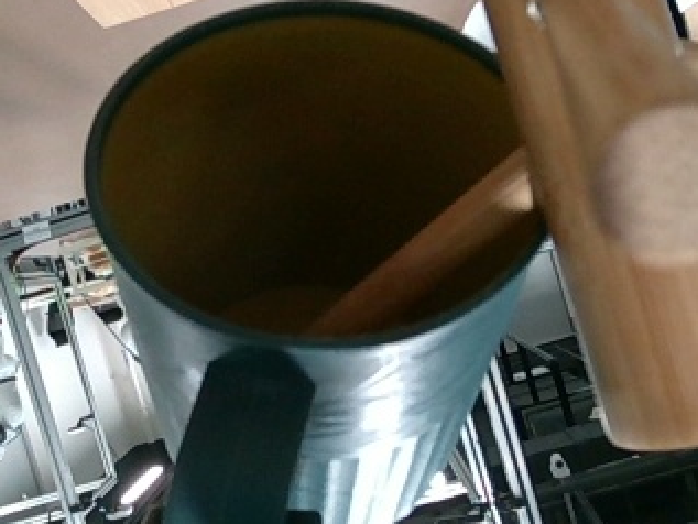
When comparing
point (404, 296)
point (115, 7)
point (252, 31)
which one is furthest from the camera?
point (115, 7)

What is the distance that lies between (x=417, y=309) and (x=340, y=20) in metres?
0.062

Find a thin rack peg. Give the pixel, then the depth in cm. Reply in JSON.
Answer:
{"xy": [423, 258], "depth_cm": 14.9}

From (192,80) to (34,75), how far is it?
0.731 metres

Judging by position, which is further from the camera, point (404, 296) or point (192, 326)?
point (404, 296)

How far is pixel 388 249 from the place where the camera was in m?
0.210

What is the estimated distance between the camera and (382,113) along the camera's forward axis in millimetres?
185

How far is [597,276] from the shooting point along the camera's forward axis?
12.6cm

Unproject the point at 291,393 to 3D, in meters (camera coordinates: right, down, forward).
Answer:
(-0.009, 0.020, 0.130)

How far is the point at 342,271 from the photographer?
0.729ft

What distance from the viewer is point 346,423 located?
144 millimetres

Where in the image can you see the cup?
(324,324)

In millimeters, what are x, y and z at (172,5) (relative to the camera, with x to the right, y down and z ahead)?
(-150, -218, 715)

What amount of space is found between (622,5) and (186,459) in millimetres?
90

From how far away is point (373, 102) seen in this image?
0.605 feet

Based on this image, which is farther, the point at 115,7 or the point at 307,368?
the point at 115,7

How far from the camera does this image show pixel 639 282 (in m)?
0.123

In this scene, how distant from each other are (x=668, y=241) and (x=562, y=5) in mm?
36

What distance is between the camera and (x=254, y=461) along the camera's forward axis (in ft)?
0.411
